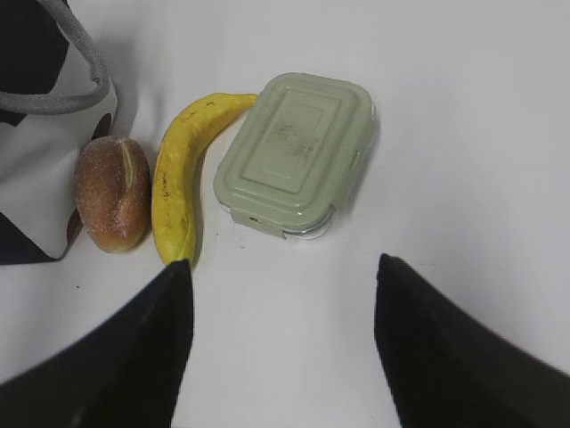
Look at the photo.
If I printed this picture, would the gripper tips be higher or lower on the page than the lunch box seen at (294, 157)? lower
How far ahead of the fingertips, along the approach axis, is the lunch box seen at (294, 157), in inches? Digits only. 9
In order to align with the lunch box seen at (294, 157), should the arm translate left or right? right
